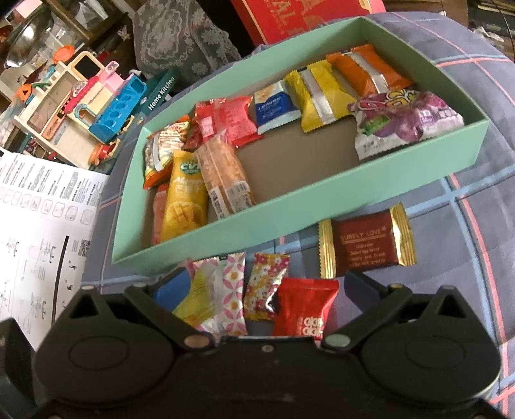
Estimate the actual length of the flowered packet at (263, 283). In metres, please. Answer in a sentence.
In the real world, the longest dimension of the flowered packet at (263, 283) is about 0.059 m.
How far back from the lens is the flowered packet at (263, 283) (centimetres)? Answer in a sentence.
The distance between the lens and the flowered packet at (263, 283) is 18.5 cm.
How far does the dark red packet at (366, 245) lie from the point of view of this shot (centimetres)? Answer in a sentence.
The dark red packet at (366, 245) lies at roughly 16.7 cm from the camera.
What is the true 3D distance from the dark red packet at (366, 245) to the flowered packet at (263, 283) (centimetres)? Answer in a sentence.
The segment joining the dark red packet at (366, 245) and the flowered packet at (263, 283) has a length of 8.5 cm.
